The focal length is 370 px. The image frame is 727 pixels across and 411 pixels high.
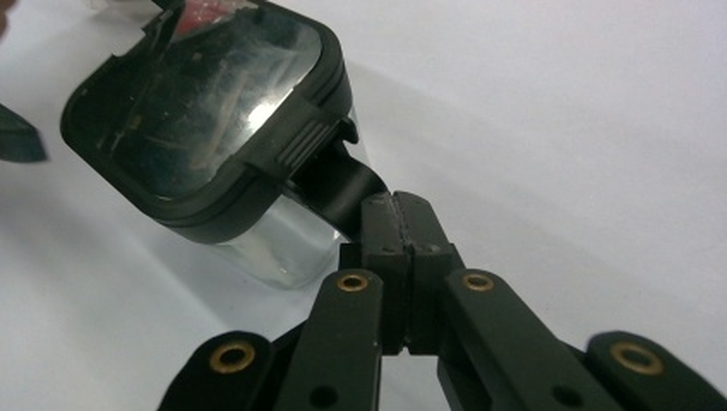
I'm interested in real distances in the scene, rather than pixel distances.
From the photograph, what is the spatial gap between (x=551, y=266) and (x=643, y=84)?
4.16 inches

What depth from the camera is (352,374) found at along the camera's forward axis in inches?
1.91

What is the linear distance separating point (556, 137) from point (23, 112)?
34.4 centimetres

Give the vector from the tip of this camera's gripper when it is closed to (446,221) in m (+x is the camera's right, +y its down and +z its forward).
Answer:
(0.029, 0.001, 0.055)

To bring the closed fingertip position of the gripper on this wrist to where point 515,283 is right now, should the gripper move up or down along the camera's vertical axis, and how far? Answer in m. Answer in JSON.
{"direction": "down", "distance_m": 0.025}

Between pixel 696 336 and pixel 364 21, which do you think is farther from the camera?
pixel 364 21

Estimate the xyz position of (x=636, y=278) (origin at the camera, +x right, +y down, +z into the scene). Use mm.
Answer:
(105, 28, 142)

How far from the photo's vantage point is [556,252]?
5.98 inches

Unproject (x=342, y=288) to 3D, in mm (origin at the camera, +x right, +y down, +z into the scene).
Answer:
(-4, 15, 68)

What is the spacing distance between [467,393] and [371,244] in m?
0.033

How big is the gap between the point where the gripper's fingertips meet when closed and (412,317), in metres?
0.039

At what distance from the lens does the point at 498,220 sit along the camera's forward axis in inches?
6.42

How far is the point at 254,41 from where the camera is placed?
11.5 centimetres

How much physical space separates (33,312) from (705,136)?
1.082 feet

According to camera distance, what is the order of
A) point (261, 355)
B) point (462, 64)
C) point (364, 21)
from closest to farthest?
point (261, 355)
point (462, 64)
point (364, 21)

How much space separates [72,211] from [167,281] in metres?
0.087

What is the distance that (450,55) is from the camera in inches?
8.31

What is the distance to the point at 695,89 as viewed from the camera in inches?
6.75

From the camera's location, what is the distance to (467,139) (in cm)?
18.4

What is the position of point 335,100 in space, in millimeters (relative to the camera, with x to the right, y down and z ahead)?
(-8, -30, 107)

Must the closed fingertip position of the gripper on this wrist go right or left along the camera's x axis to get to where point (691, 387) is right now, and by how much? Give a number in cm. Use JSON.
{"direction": "right", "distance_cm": 3.4}

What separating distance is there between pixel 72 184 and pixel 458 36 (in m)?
0.247

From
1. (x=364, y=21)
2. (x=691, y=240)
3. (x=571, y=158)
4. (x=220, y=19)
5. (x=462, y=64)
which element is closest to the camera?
(x=220, y=19)

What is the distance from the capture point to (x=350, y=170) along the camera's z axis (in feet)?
0.295

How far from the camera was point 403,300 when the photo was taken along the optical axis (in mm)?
78

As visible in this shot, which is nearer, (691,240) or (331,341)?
(331,341)

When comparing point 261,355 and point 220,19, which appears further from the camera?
point 220,19
